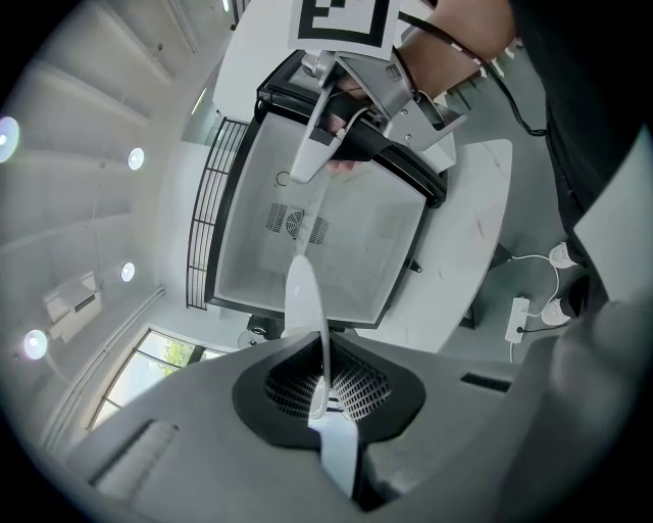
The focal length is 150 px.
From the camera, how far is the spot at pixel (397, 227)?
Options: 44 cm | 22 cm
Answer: 44 cm
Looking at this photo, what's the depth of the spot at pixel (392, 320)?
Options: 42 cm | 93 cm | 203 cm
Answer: 42 cm
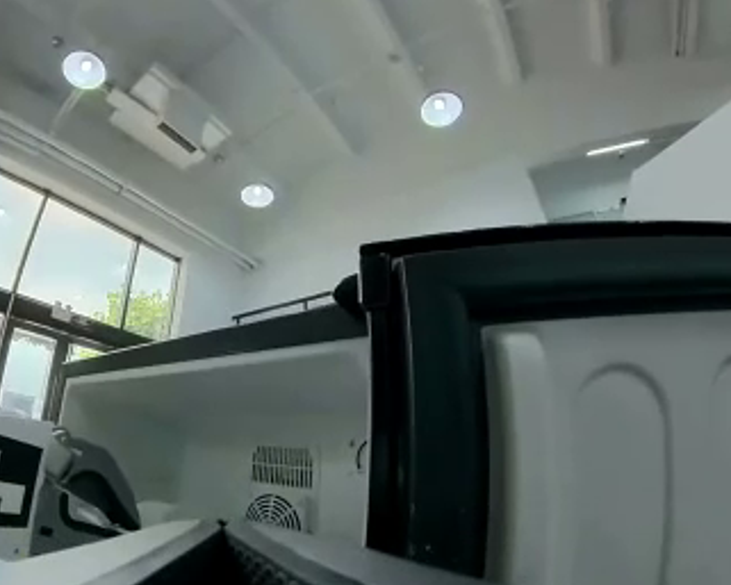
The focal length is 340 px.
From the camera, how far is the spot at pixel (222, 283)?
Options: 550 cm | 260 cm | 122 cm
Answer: 550 cm
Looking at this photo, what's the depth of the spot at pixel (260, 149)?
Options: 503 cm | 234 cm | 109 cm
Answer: 503 cm
